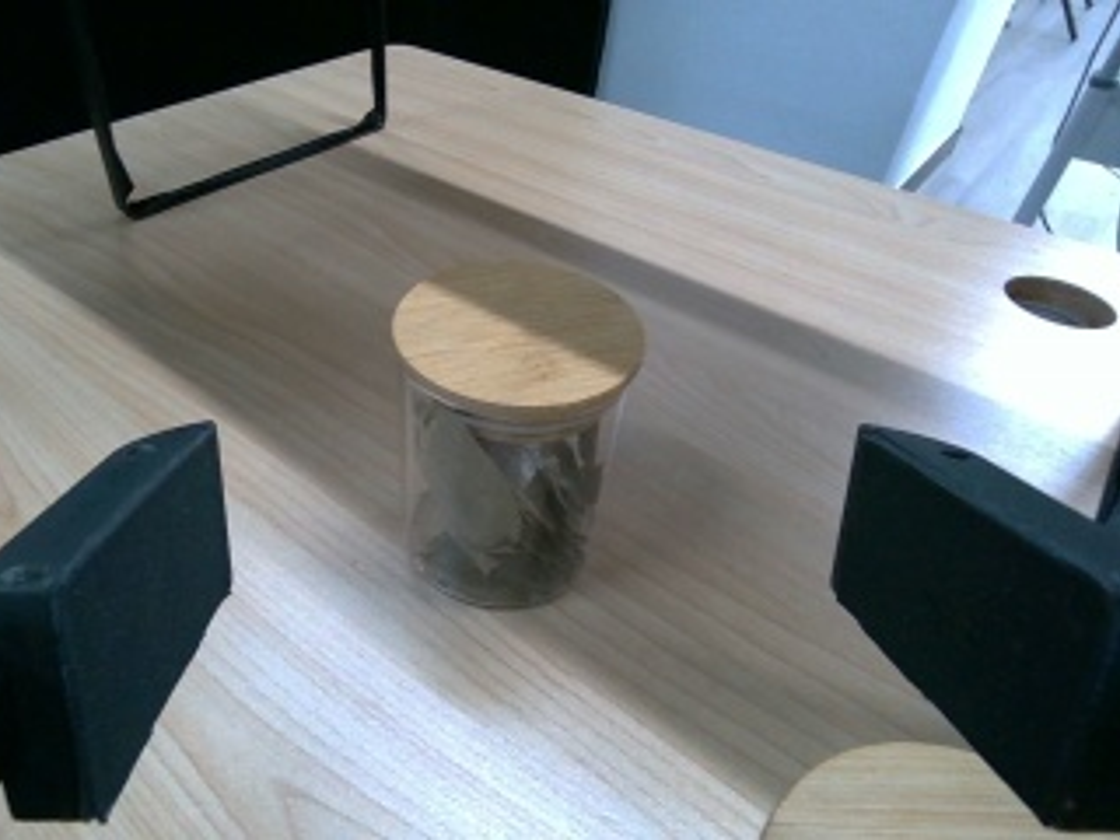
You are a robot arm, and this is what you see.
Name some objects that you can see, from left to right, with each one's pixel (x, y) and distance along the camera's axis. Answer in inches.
1. round wooden lid: [502, 341]; 7.8 in
2. glass jar: [516, 376]; 7.4 in
3. round wooden lid: [901, 789]; 4.6 in

